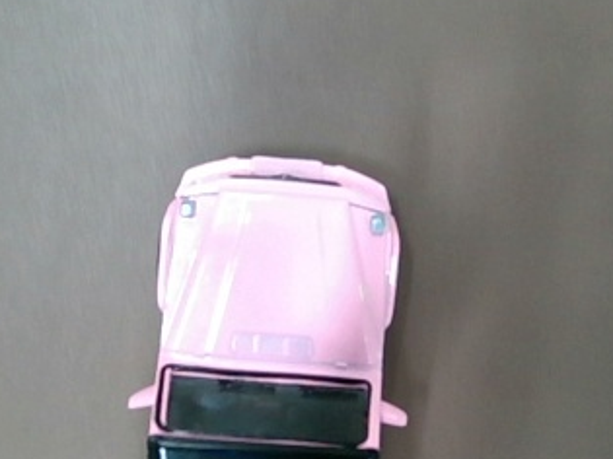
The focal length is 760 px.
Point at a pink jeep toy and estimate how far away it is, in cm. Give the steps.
Location: (279, 247)
Opposite edges: (265, 440), (282, 159)
Apparent size = sqrt((282 - 265)**2 + (440 - 159)**2) = 282 px
Physical size ~ 5.7 cm
Depth = focal length * physical size / apparent size = 760 * 5.7 / 282 = 15.4 cm
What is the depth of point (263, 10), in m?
0.18
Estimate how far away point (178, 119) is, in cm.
18.0
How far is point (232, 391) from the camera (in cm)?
14.1
